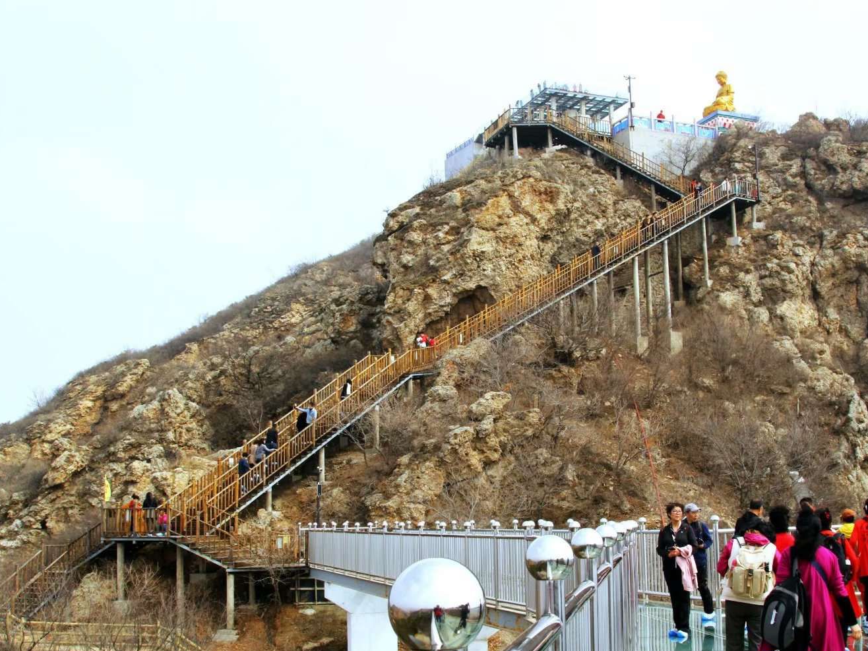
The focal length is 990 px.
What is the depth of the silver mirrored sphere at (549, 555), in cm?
451.2
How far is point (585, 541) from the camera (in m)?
6.230
